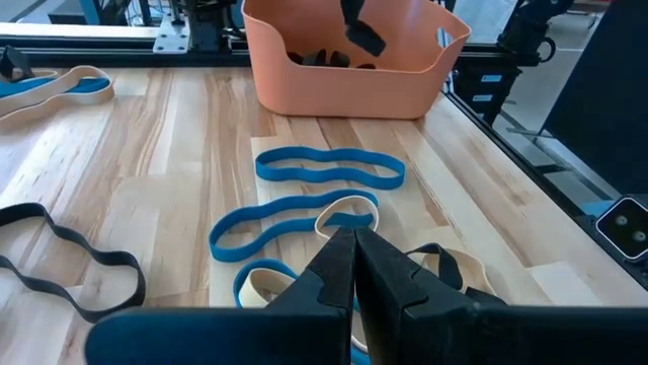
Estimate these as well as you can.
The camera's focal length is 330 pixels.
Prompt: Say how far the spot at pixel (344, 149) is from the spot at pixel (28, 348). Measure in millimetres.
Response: Around 300 millimetres, point to point.

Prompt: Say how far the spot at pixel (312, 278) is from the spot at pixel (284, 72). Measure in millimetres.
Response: Around 346 millimetres, point to point.

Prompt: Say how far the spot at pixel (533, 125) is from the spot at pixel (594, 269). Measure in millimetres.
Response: Around 2266 millimetres, point to point.

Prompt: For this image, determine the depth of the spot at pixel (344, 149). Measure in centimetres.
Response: That's 36.9 centimetres.

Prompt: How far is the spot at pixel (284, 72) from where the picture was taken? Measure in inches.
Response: Close to 14.9 inches.

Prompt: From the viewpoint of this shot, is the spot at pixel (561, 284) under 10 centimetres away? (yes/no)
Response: no

